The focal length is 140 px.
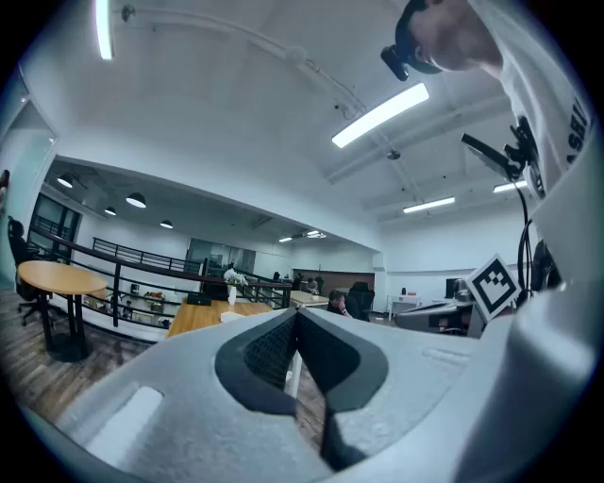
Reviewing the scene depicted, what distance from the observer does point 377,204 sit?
3.901 meters

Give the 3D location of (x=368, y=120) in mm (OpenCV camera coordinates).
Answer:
(777, -1332, 1223)

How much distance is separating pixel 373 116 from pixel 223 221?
271.72 inches

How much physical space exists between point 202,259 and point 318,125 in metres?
7.211

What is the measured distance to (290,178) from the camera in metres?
2.698

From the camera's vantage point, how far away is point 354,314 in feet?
6.003

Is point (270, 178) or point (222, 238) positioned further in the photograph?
point (222, 238)

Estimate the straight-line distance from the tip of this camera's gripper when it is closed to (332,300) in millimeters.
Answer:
2029

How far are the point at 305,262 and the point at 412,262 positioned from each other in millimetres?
4925

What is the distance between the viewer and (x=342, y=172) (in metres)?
3.001

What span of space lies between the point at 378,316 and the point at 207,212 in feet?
26.754

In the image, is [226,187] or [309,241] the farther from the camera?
[309,241]

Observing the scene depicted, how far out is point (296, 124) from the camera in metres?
2.223

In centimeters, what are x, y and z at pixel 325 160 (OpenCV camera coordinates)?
(59.3, -178.4, 297.3)

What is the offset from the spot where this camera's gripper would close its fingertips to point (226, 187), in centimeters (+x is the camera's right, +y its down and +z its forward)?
(-111.5, -84.4, 185.1)

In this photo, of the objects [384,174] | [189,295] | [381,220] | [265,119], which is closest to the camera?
[189,295]

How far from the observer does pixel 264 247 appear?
7.264 m

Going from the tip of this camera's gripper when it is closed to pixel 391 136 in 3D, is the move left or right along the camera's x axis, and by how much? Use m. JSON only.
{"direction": "right", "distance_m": 1.631}

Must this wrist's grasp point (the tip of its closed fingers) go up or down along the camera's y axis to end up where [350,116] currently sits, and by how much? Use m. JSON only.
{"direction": "up", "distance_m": 2.126}

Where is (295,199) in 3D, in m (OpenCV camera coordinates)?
(-0.061, -0.771, 2.702)

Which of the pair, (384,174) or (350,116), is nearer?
(350,116)

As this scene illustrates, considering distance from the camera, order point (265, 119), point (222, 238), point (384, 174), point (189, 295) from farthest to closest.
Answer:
point (222, 238) > point (384, 174) > point (265, 119) > point (189, 295)

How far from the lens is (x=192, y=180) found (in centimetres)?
166.7

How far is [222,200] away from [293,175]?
1.462 m

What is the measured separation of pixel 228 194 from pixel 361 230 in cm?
351.7

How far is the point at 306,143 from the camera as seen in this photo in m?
2.603

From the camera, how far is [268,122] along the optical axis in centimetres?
219.8
